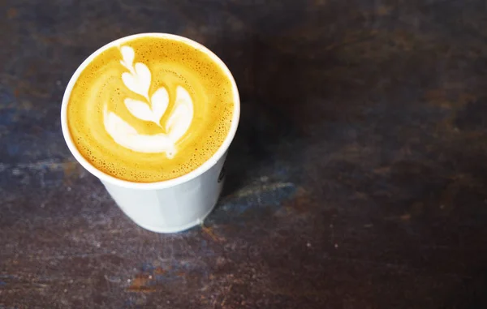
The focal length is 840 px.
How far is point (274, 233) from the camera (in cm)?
47.1
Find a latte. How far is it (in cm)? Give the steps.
Position in the image: (151, 108)
Edges: (68, 126), (235, 90)
Size in pixels = √((235 - 68)² + (126 - 90)²) = 171 px
Actual size ≈ 8.2 cm
Depth = focal length · actual size / size in pixels = 840 · 8.2 / 171 = 40.3 cm
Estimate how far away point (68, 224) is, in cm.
47.0
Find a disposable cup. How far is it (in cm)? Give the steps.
Position in the image: (171, 192)
Edges: (116, 40), (184, 229)
Size in pixels = √((184 - 116)² + (229 - 40)²) = 201 px
Actual size ≈ 10.0 cm
Depth = focal length · actual size / size in pixels = 840 · 10.0 / 201 = 41.8 cm
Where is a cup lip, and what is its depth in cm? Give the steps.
Position in the image: (165, 182)
Edges: (62, 130), (239, 107)
Size in pixels = √((239 - 62)² + (130 - 107)²) = 178 px
Actual size ≈ 8.3 cm
Depth = focal length · actual size / size in pixels = 840 · 8.3 / 178 = 39.2 cm
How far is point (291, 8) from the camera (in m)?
0.536
